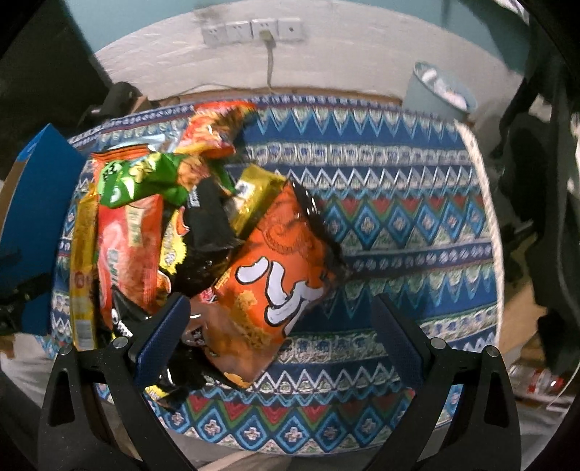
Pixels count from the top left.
- Which is nearer to the camera, would you say: the spot at pixel x=230, y=269 or the spot at pixel x=417, y=283?
- the spot at pixel x=230, y=269
- What's the range from the camera to the spot at pixel x=322, y=174 in meters? Roughly is fine.
- 0.24 m
- Do you think the spot at pixel x=263, y=237 or the spot at pixel x=199, y=337 is closer to the camera?
- the spot at pixel x=199, y=337
- Which is closer to the camera if you compare the spot at pixel x=102, y=209 and the spot at pixel x=205, y=108?
- the spot at pixel x=102, y=209
- What's the straight distance from the spot at pixel x=205, y=108 over to the spot at pixel x=263, y=237 in meters? Roughly is fine.
- 0.17 m
